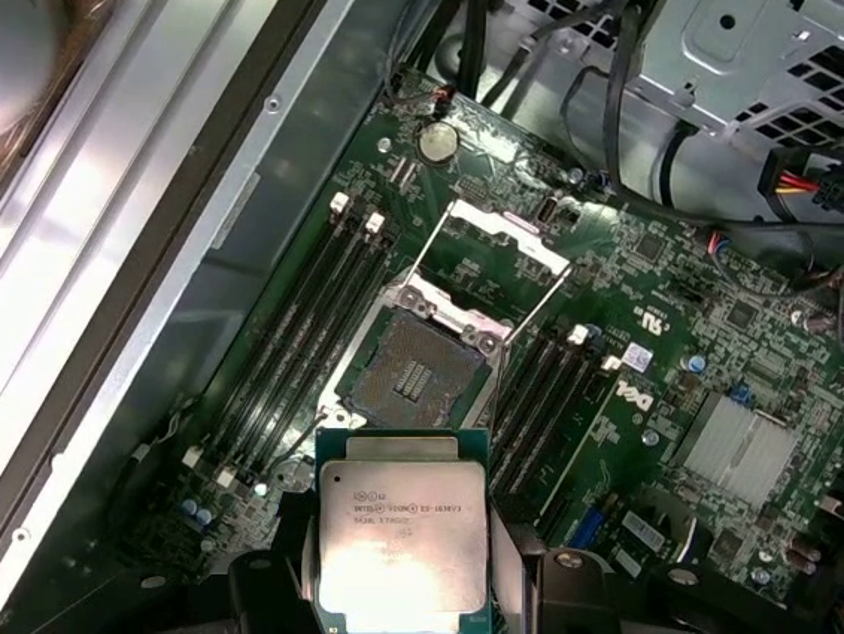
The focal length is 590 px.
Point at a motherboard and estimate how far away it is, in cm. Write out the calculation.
Pixel: (464, 282)
Endpoints: (257, 305), (808, 596)
Size in the image = √((808 − 257)² + (596 − 305)²) = 623 px
Real size ≈ 31.8 cm
Depth = focal length × real size / size in the image = 590 × 31.8 / 623 = 30.1 cm
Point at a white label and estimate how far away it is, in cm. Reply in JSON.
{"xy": [627, 391], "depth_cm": 30.4}
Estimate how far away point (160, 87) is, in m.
0.34
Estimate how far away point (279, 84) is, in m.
0.16
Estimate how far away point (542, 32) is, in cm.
32.3
